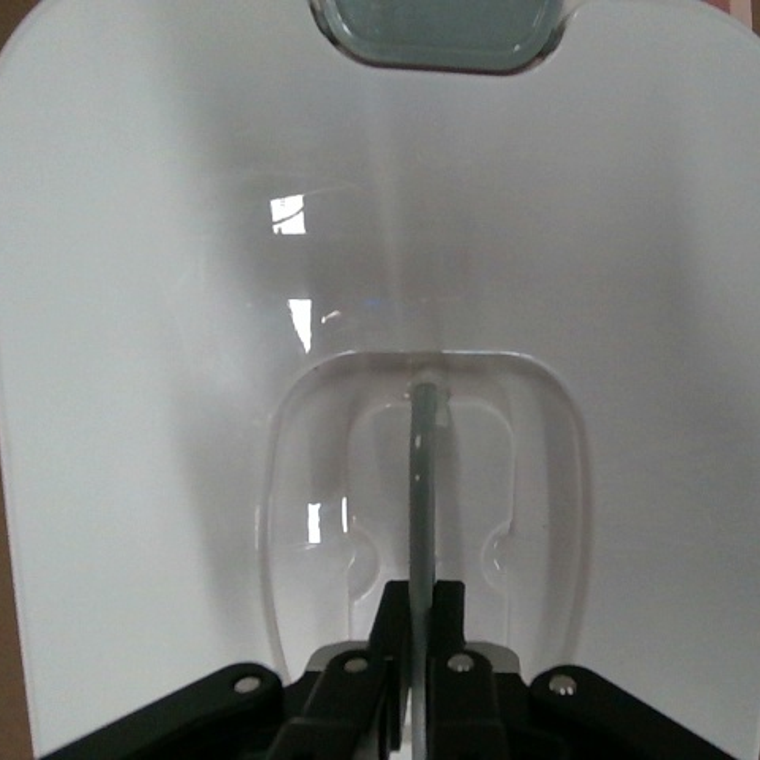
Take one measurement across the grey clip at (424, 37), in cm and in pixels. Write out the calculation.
Real span: about 7.1 cm
Edge pixels: (326, 37), (558, 37)
Span in pixels = 558 - 326 = 232 px
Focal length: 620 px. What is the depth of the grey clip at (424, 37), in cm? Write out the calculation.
Depth = focal length * real span / span in pixels = 620 * 7.1 / 232 = 19.0 cm
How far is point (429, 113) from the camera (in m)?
0.192
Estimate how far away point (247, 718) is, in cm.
10.4
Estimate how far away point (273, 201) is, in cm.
19.5
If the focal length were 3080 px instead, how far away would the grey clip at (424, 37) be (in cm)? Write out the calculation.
Depth = focal length * real span / span in pixels = 3080 * 7.1 / 232 = 94.3 cm
